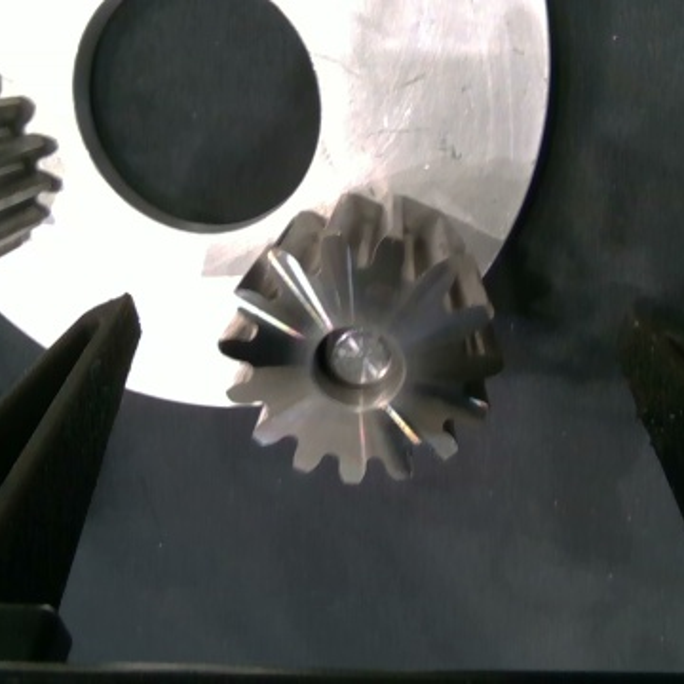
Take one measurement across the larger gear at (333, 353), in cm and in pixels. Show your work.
True size ≈ 4.6 cm
Edge pixels: (233, 396), (483, 291)
Size in the image = √((483 - 233)² + (396 - 291)²) = 271 px
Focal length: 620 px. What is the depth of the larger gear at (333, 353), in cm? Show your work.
Depth = focal length · true size / size in the image = 620 · 4.6 / 271 = 10.5 cm
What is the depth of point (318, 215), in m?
0.12
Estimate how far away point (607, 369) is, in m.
0.15
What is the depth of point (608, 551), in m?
0.17
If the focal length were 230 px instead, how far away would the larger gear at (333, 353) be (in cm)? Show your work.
Depth = focal length · true size / size in the image = 230 · 4.6 / 271 = 3.9 cm
